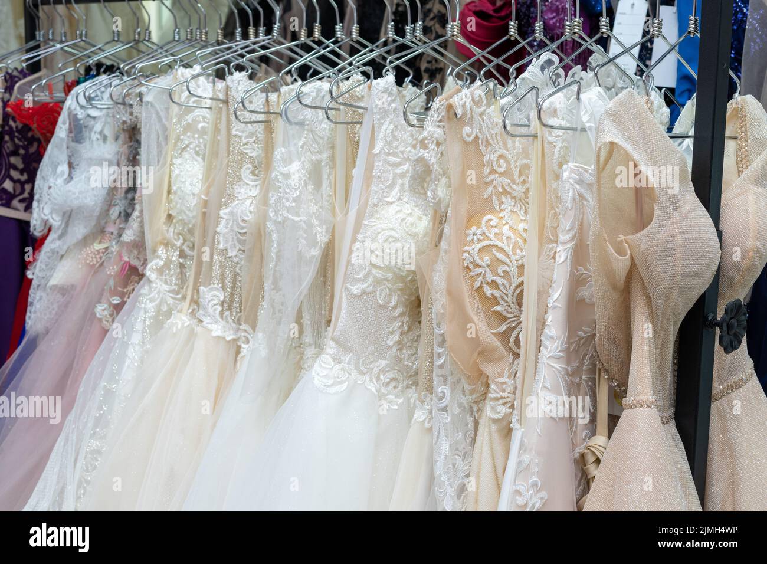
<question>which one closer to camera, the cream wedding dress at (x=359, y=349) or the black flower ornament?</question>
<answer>The black flower ornament.</answer>
